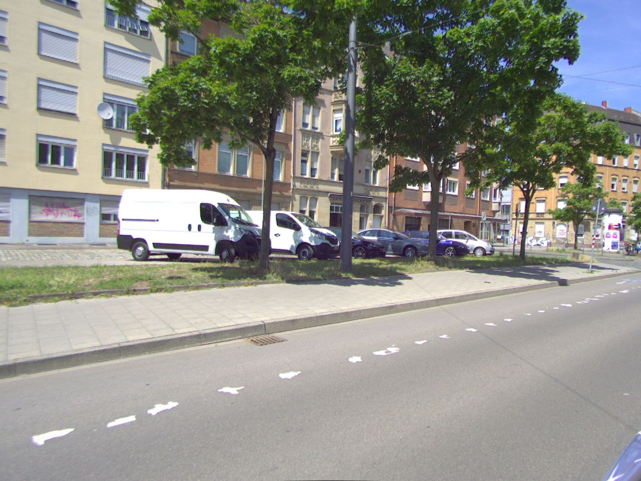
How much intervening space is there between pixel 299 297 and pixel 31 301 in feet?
14.8

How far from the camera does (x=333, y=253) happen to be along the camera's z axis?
15201mm

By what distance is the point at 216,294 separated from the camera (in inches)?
309

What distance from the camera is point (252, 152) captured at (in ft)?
93.3

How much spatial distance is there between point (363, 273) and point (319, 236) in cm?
374

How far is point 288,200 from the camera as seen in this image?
30.4 metres

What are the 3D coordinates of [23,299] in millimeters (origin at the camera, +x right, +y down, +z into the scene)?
(-4829, 917, 6638)

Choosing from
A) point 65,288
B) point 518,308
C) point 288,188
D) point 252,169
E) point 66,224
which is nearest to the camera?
point 65,288

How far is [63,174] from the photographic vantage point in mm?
21458

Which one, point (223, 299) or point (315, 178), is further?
point (315, 178)

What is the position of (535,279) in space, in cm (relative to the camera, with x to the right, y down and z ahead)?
(689, 119, 1252)

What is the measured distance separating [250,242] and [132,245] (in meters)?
4.57

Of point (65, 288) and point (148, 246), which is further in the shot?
point (148, 246)

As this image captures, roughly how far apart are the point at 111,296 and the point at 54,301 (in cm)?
85

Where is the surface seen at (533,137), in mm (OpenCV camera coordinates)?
(8587, -3991, 15737)

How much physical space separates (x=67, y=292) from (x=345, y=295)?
5099 millimetres

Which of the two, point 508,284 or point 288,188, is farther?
point 288,188

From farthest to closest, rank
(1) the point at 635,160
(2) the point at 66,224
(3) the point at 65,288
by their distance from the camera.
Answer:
(1) the point at 635,160 → (2) the point at 66,224 → (3) the point at 65,288

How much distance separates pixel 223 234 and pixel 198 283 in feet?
15.4

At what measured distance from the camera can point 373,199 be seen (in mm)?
35162

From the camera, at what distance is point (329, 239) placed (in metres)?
15.2

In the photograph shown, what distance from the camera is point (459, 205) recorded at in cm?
4252

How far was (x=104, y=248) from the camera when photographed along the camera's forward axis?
21.5m
